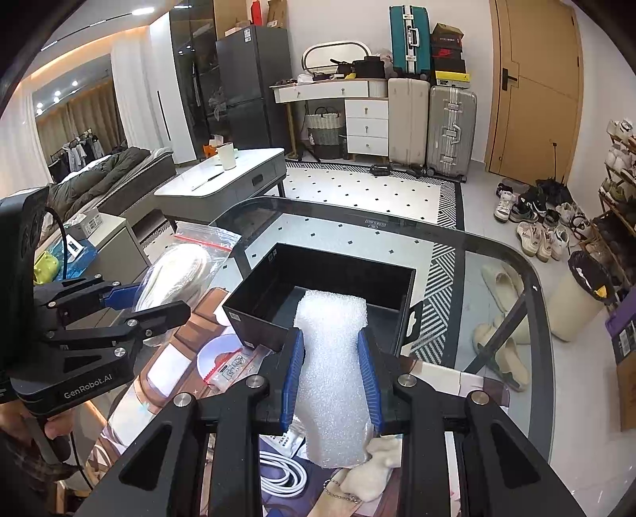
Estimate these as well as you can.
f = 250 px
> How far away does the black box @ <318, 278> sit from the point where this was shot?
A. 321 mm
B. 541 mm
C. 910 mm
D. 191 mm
A
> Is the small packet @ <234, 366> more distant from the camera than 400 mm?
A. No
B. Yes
A
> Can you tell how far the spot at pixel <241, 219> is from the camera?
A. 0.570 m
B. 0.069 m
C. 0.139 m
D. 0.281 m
A
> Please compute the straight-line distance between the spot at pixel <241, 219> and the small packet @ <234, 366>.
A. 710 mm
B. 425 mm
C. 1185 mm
B
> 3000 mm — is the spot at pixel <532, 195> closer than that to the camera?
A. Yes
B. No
A
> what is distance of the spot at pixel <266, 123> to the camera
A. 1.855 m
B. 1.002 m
A
